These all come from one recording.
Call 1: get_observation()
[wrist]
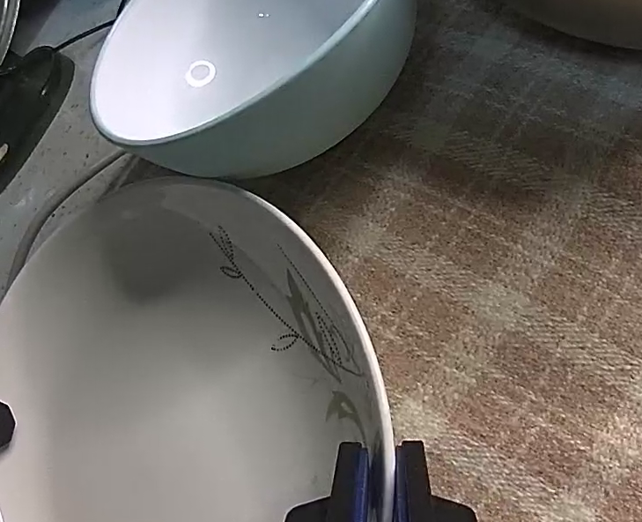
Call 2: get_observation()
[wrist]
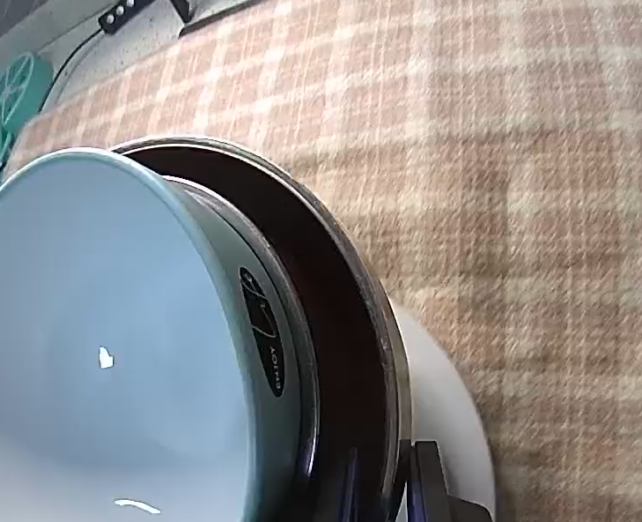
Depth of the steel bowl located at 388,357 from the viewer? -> 11.7 cm
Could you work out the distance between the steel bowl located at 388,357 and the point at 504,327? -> 11.4 cm
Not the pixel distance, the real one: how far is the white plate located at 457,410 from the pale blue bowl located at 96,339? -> 12.8 cm
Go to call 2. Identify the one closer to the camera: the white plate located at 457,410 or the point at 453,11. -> the white plate located at 457,410
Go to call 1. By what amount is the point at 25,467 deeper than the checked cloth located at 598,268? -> 4.8 cm
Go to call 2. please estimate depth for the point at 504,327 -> 21.3 cm
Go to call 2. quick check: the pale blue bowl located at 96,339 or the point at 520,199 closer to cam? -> the pale blue bowl located at 96,339
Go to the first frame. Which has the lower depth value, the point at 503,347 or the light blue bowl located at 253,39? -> the point at 503,347
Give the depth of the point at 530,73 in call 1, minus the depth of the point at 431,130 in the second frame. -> -9.1 cm
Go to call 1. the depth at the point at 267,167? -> 15.4 cm
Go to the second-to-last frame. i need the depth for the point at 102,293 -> 19.4 cm
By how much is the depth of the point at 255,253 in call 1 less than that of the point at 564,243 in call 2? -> 5.1 cm
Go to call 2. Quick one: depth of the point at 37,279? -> 12.9 cm
